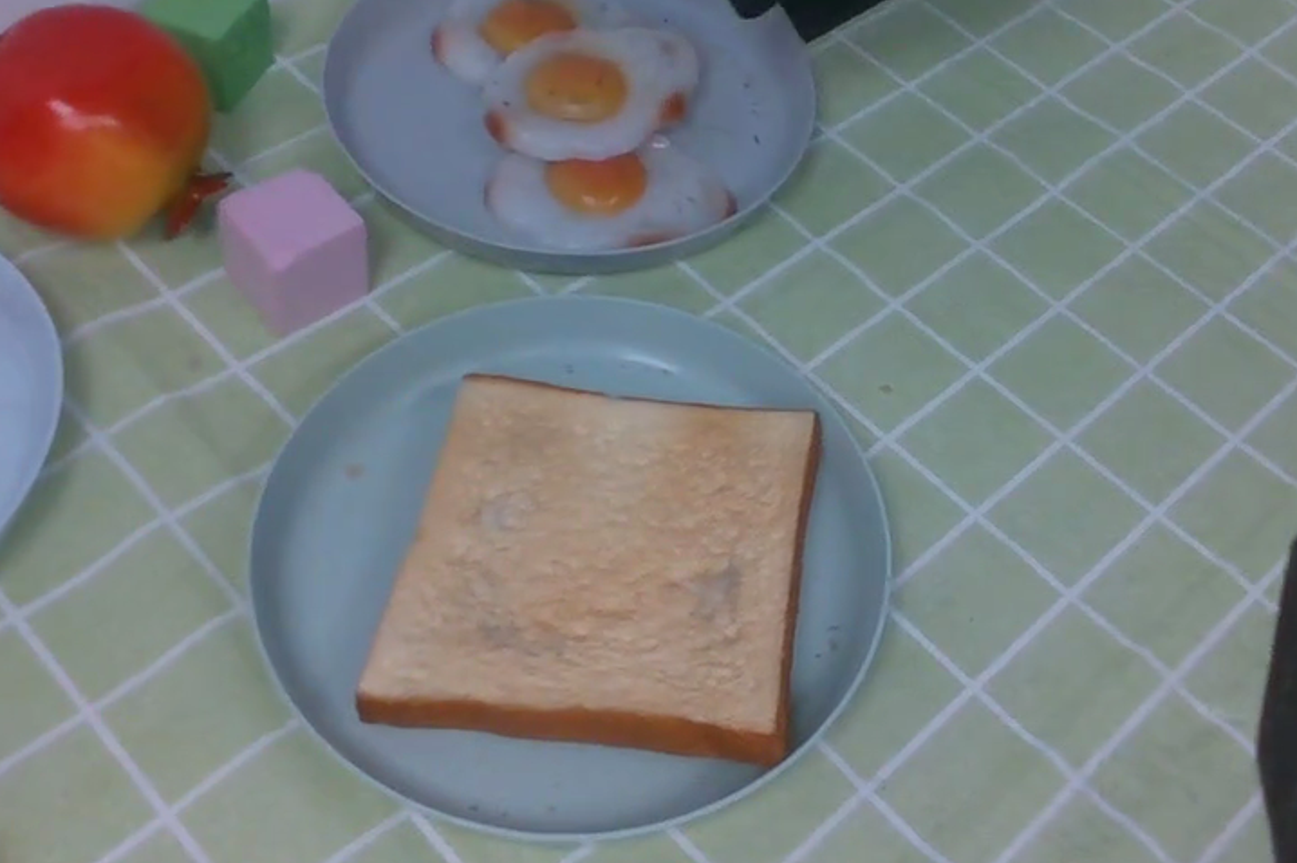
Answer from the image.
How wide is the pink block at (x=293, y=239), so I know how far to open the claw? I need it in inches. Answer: Close to 1.9 inches.
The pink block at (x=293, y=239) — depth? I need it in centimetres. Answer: The camera is 52.4 centimetres from the pink block at (x=293, y=239).
